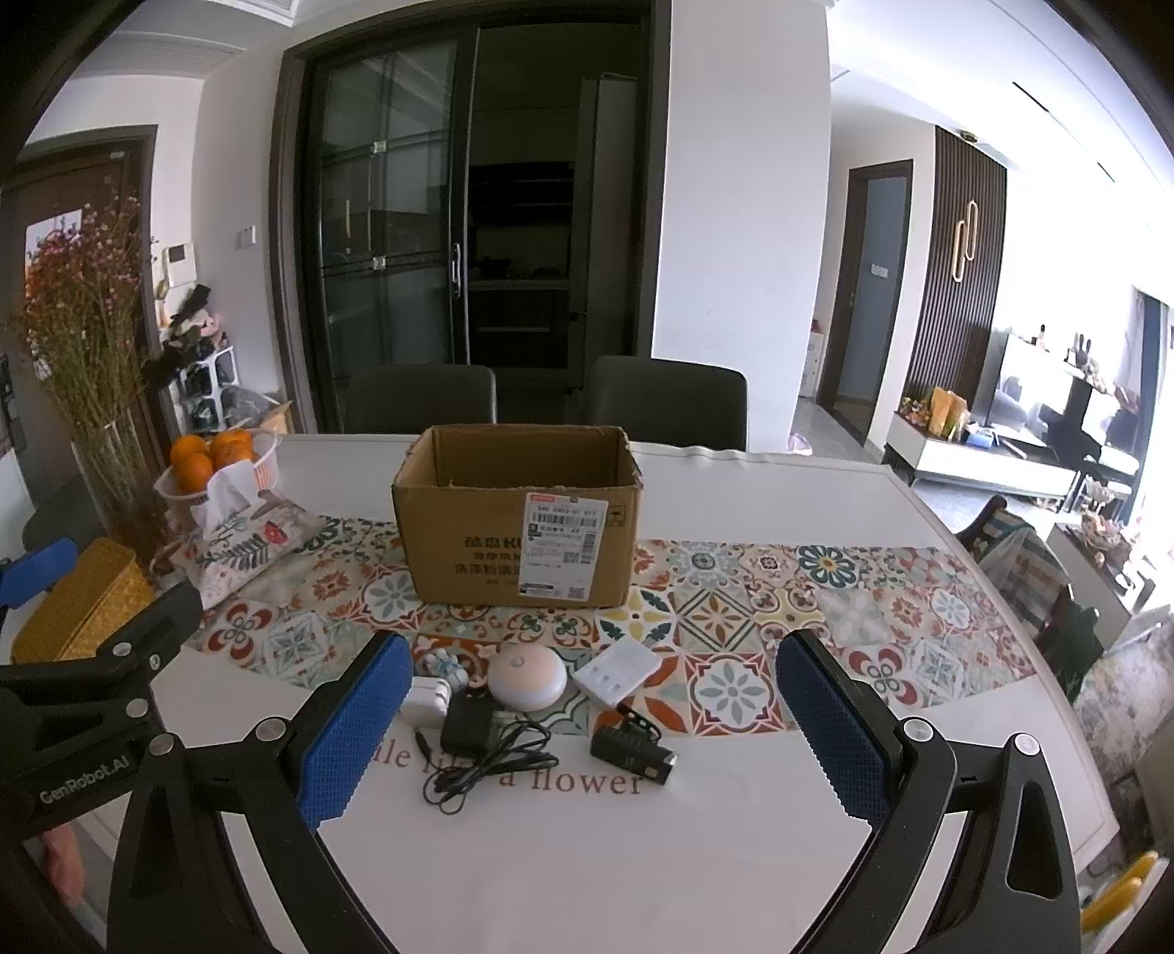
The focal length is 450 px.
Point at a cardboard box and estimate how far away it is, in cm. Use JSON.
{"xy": [507, 514], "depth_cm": 41.6}
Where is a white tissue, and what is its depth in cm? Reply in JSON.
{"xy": [234, 485], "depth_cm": 45.9}
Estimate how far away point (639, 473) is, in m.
0.433
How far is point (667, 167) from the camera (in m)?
1.205
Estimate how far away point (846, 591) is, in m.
0.523
